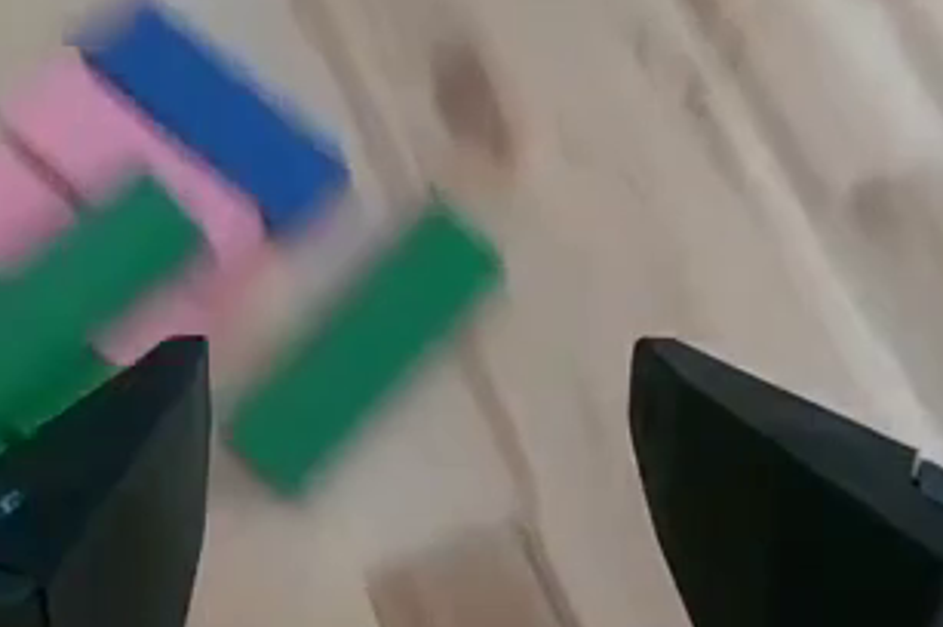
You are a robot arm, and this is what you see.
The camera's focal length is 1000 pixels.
How wide does the hand have to open to take the green block located at <431, 278>? Answer in meters. Digits only.
0.022

Would you mind estimating how wide the blue block located at <179, 78> is? Answer in meters. Digits only.
0.025

Give an estimate of the overall length of the green block located at <431, 278>. Answer in meters. Digits only.
0.073

What distance separates the green block located at <431, 278> from the camera? Answer in meters. Digits only.
0.229

How far off is the blue block located at <179, 78> from the green block located at <431, 278>? Answer in meters. Digits only.
0.082

